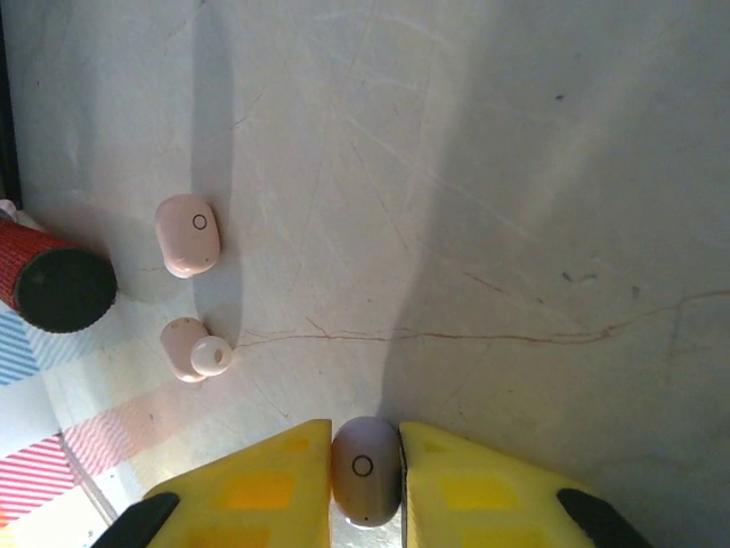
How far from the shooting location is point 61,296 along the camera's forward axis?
7.41 inches

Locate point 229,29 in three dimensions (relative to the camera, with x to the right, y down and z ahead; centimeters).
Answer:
(-2.8, -5.4, 9.7)

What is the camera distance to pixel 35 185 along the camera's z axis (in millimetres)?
263

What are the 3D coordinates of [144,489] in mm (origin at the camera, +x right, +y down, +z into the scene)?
(-144, 143, 297)

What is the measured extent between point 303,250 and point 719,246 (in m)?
0.07

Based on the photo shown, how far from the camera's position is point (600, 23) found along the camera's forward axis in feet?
0.17

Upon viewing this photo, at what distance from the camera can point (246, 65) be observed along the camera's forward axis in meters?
0.10

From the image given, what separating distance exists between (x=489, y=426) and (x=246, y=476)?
0.137 ft

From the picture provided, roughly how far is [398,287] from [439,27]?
4.3 cm

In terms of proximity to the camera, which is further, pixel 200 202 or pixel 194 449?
pixel 194 449

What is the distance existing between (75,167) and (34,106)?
1.92 inches

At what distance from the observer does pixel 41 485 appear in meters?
0.58

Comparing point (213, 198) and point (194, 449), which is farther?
point (194, 449)

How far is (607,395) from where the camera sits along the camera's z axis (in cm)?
6.2

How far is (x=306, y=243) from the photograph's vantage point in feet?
0.33

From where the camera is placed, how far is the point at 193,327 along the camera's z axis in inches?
5.67

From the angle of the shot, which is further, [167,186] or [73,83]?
[73,83]

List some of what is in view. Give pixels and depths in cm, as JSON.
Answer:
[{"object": "black cap", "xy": [51, 280], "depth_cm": 18.5}, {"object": "pale purple earbud", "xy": [365, 457], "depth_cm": 8.8}]
